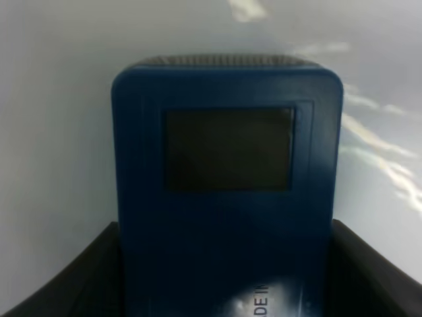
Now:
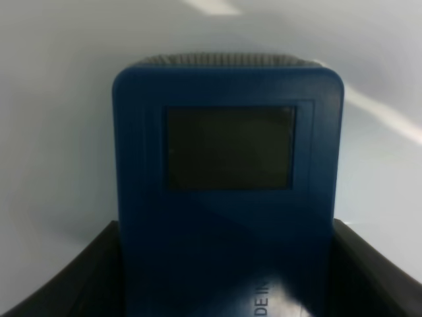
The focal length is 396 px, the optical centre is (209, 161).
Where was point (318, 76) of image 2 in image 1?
moved
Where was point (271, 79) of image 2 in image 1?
moved
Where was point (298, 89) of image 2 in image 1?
moved
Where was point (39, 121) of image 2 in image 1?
out of view
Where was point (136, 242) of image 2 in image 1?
moved
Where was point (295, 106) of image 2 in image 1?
moved
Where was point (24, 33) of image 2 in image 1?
out of view
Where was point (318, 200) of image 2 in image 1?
moved
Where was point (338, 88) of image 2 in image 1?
moved
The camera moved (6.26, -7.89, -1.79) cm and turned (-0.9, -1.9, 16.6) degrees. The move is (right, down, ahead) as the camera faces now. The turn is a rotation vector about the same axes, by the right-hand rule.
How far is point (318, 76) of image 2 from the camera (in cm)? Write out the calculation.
Same point in image 1: it moved, so can't triangulate
Estimated depth ≈ 10.0 cm
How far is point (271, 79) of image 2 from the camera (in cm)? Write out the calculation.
Same point in image 1: it moved, so can't triangulate
Estimated depth ≈ 10.0 cm
